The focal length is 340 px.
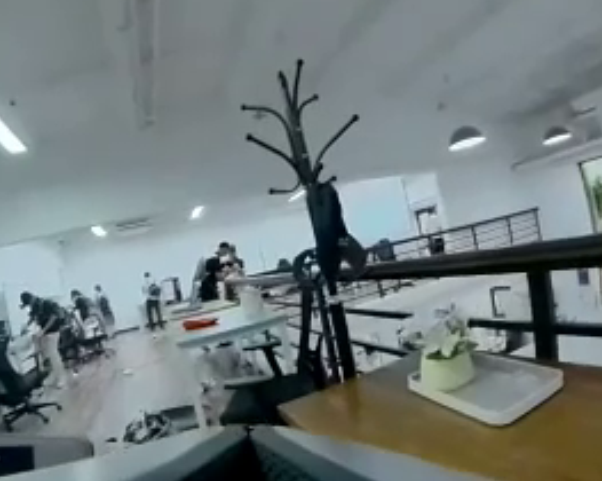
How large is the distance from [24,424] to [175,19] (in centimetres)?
433.4

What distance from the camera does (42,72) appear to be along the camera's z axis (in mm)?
2610

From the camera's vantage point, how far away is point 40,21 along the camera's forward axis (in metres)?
2.08

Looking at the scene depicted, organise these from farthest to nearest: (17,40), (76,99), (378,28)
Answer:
(378,28) → (76,99) → (17,40)

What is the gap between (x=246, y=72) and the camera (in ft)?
13.12

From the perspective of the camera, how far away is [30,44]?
7.376ft

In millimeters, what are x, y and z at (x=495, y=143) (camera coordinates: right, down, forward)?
(3311, -1651, 5590)

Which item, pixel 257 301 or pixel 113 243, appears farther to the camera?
pixel 113 243

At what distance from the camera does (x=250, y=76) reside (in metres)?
4.10

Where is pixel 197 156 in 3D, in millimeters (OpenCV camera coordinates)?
(-1332, -1118, 4380)

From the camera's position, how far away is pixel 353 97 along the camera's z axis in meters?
4.88

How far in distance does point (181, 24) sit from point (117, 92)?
1136 millimetres

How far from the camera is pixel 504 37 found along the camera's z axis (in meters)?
4.17

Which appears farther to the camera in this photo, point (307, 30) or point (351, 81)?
point (351, 81)

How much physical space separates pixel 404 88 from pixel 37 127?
197.69 inches

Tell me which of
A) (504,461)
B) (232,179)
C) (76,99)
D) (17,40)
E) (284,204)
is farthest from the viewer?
(284,204)

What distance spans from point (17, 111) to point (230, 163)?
105.18 inches

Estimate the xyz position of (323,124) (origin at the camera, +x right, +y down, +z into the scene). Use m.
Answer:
(0.336, -1.599, 4.755)

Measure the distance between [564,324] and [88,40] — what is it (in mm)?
3697

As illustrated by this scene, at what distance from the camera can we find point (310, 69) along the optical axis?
4.31m

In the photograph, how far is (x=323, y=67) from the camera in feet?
14.30

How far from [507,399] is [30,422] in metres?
4.09
